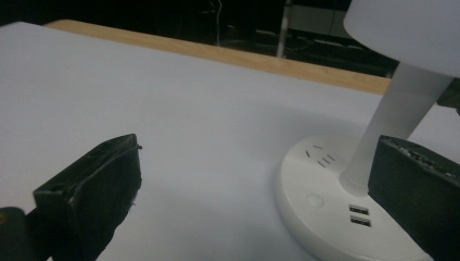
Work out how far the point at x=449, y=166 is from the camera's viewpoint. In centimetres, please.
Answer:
I'd say 6.7 cm.
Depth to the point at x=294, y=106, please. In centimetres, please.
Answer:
Approximately 30.7 cm.
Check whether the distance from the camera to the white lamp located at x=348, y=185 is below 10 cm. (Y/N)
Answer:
N
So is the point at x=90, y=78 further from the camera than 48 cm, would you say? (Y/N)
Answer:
N
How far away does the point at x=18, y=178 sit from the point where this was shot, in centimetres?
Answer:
It's about 21.6 cm away.
